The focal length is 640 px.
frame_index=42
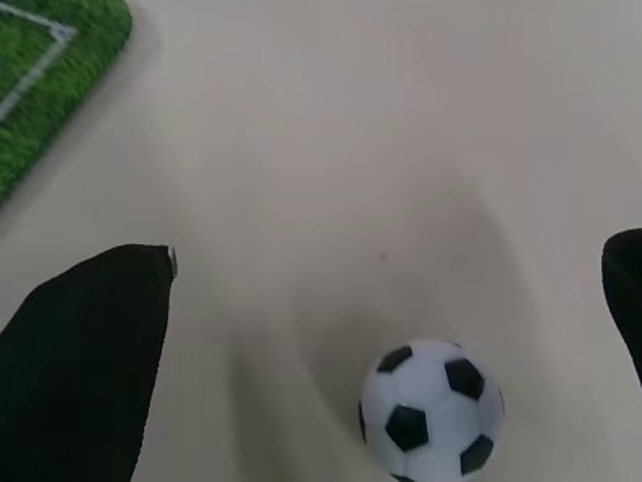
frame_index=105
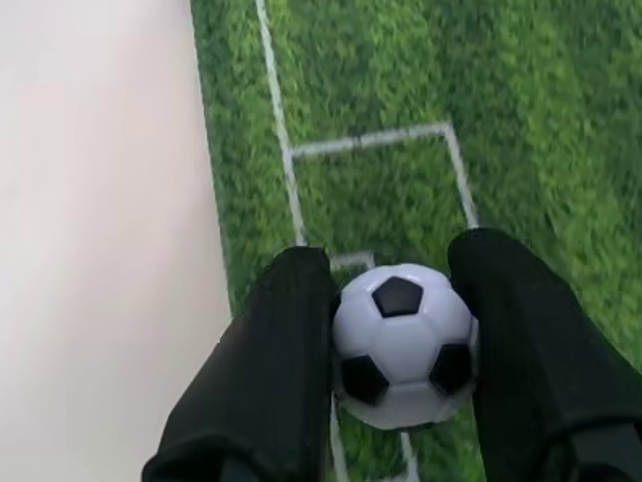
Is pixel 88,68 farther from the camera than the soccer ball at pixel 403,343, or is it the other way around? Pixel 88,68.
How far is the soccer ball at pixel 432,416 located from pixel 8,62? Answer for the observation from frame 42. 113 millimeters.
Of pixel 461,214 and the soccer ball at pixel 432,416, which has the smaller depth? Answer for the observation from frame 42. The soccer ball at pixel 432,416.
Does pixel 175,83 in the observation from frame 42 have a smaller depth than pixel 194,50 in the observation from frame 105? No.
